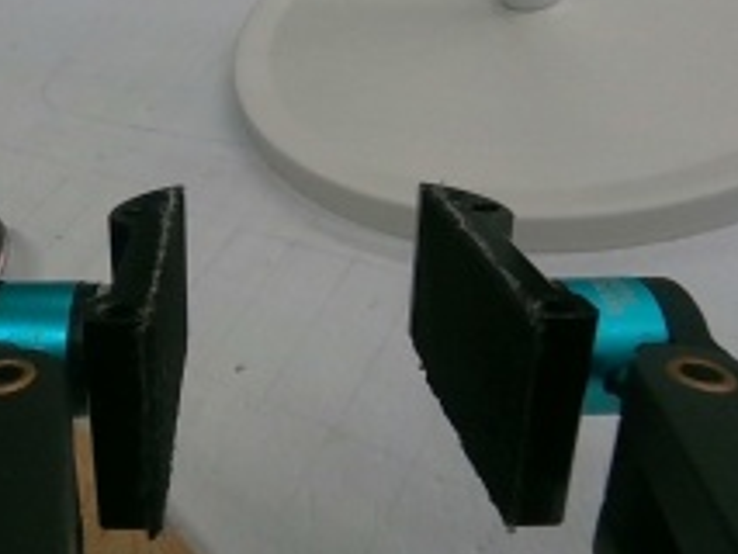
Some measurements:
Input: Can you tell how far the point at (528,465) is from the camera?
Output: About 7.6 centimetres
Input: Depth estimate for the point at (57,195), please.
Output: About 24.9 centimetres
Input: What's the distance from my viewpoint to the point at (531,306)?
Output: About 7.3 centimetres
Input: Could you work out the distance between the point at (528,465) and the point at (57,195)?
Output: About 21.7 centimetres
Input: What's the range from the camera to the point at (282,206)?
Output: About 22.8 centimetres
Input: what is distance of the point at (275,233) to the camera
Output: About 22.0 centimetres
